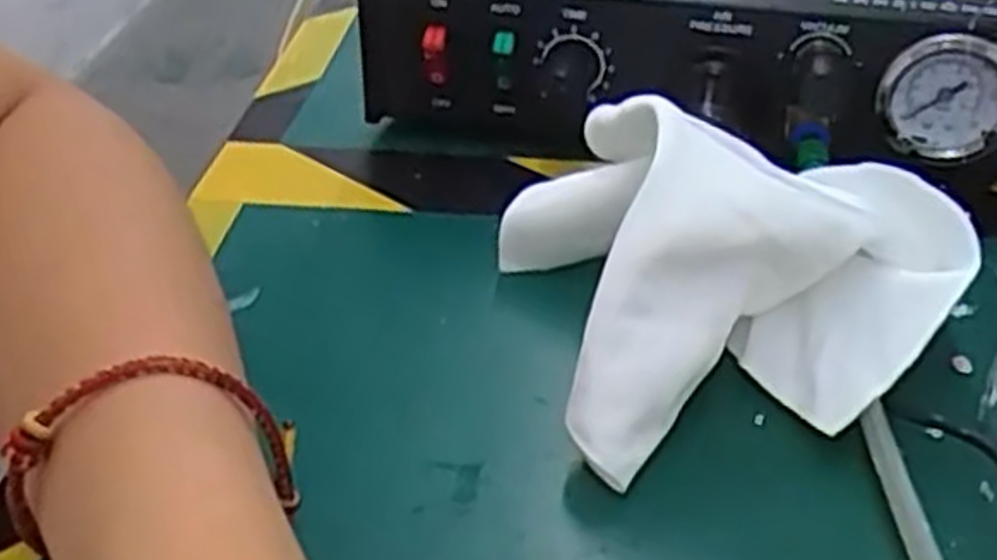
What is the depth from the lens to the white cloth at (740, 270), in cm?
30.1
